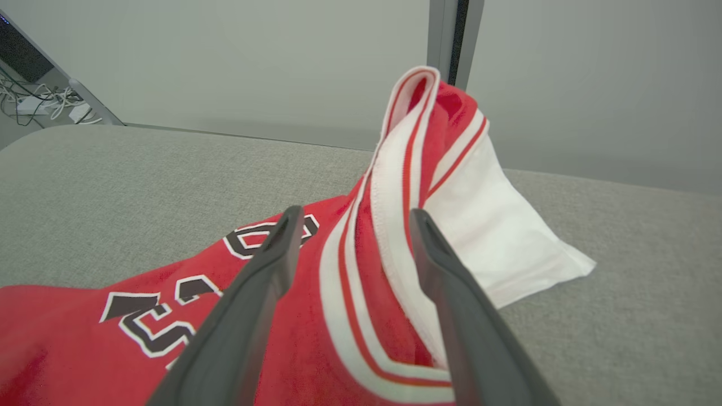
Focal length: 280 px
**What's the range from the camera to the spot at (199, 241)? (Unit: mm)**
Approx. 215 mm.

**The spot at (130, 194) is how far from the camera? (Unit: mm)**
Approx. 258 mm.

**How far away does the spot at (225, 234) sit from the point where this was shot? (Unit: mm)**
Approx. 218 mm.

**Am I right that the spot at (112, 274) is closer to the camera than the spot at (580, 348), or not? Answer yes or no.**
No.

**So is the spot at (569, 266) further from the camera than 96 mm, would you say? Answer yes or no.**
Yes.

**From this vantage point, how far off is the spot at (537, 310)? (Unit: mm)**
Approx. 165 mm.

